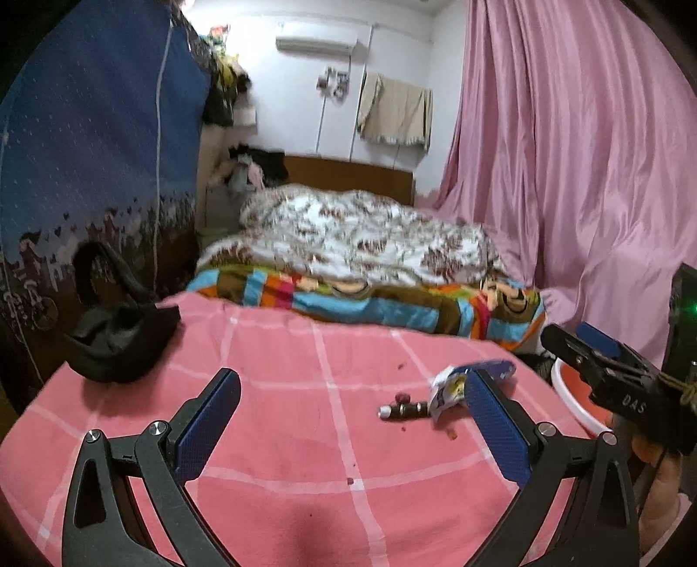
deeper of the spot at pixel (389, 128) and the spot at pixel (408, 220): the spot at pixel (389, 128)
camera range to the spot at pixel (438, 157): 212 centimeters
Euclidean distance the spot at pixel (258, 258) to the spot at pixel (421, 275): 50 centimeters
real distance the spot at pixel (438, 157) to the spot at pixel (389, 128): 55 centimeters
